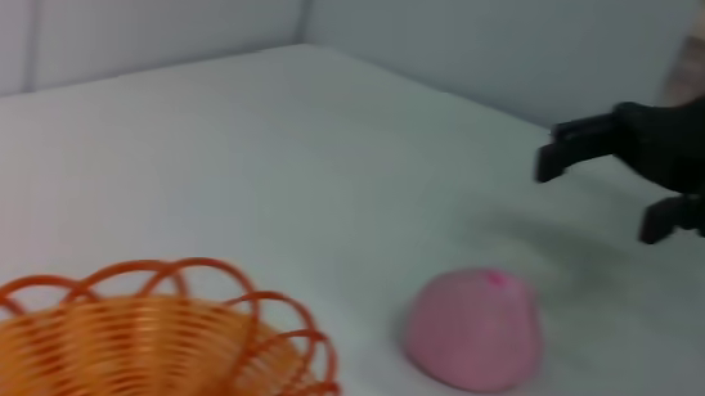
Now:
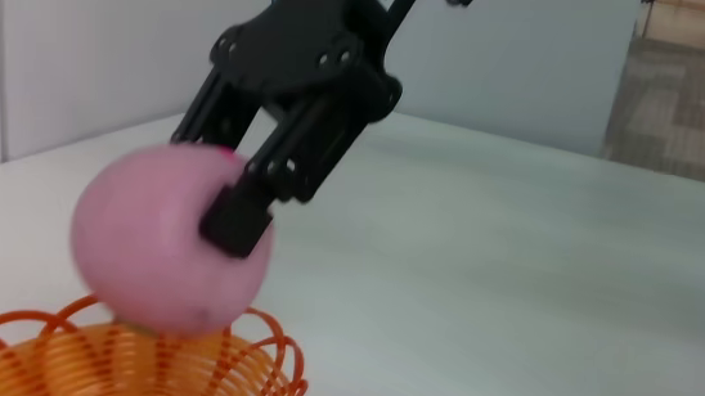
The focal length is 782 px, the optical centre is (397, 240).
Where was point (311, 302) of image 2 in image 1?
[335, 286]
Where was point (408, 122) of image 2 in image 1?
[438, 97]
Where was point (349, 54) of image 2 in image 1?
moved
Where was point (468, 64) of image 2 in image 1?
[508, 44]
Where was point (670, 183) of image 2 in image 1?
hidden
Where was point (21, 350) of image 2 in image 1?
[39, 317]
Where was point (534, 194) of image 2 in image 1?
[563, 191]
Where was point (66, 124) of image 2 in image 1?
[90, 59]
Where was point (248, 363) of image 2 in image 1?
[274, 353]
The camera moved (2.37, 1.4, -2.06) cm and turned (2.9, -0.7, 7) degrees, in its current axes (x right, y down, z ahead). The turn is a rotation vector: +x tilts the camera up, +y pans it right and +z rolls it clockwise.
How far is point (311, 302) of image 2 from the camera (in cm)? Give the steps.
Same point in image 1: (335, 286)
Lens distortion: small
With the camera's turn undone = (335, 286) rotated by (-2.9, 0.7, -7) degrees = (353, 332)
Parallax in x = 353 - 311 = 42 px
Pixels from centre = 353 - 397 = -44 px
Depth = (focal length * move right - pixels from centre * move ahead) / parallax = (782 * 2.37 - (-44) * (-2.06)) / 42 = (1853.34 - 90.64) / 42 = 1762.7 / 42 = 42.0 cm
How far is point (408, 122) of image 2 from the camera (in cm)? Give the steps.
Same point in image 1: (438, 97)
Lens distortion: small
With the camera's turn undone = (438, 97) rotated by (-2.9, 0.7, -7) degrees = (432, 133)
Parallax in x = 432 - 408 = 24 px
Pixels from centre = 432 - 397 = 35 px
Depth = (focal length * move right - pixels from centre * move ahead) / parallax = (782 * 2.37 - 35 * (-2.06)) / 24 = (1853.34 - (-72.1)) / 24 = 1925.44 / 24 = 80.2 cm
